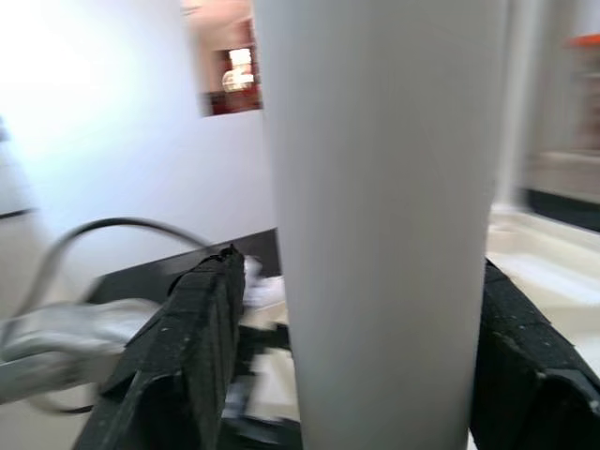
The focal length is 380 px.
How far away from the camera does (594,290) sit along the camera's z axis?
1.342 feet

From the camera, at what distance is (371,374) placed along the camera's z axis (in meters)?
0.06

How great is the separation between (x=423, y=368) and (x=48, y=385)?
0.29 metres

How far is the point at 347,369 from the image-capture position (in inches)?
2.47

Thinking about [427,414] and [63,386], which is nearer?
[427,414]

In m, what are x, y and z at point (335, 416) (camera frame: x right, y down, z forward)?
(0.006, 0.035, 0.068)

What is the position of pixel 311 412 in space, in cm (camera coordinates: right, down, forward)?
(0.2, 3.7, 7.2)

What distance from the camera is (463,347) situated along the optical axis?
6.2cm

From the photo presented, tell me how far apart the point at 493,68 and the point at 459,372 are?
0.05 meters

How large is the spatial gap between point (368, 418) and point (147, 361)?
0.126ft

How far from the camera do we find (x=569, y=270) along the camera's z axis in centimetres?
44.3

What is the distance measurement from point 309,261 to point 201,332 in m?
0.02

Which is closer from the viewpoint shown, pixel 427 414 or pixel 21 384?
pixel 427 414

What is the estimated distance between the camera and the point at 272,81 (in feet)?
0.18

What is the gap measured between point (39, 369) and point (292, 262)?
27.6cm

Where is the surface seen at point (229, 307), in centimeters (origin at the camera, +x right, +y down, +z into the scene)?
(-1.6, 1.9, 8.3)

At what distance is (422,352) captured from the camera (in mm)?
60

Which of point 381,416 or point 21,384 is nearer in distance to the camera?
point 381,416

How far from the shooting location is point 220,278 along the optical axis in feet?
0.27

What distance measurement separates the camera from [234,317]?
0.283 ft
